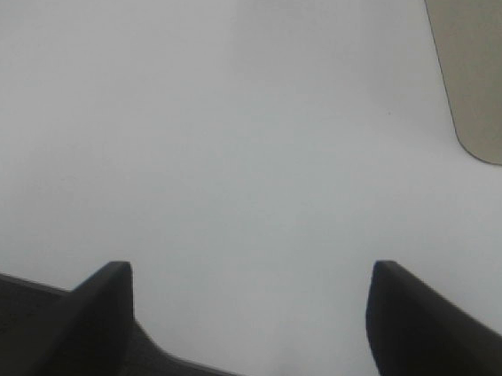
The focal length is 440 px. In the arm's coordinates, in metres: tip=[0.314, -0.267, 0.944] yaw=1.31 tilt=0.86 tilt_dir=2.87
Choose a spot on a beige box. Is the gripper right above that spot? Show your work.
Beige box: at (490, 60)
Where the gripper would land: (238, 370)
Error right in the image ≈ 0.217 m
Error up in the image ≈ 0.244 m
Image right, in the arm's axes = (cos(yaw), sin(yaw)) = (cos(1.31), sin(1.31)) = (0.258, 0.966)
Image up, in the arm's axes = (-sin(yaw), cos(yaw)) = (-0.966, 0.258)
Move = error right × image right + error up × image up = 0.217 × (0.258, 0.966) + 0.244 × (-0.966, 0.258) = (-0.180, 0.273) m
Goal = tip + move = (0.314, -0.267) + (-0.180, 0.273) = (0.134, 0.006) m
Length of the move = √((-0.180)² + 0.273²) = 0.327 m
Lined up (within 0.02 m)? 0.327 ≥ 0.02, so no
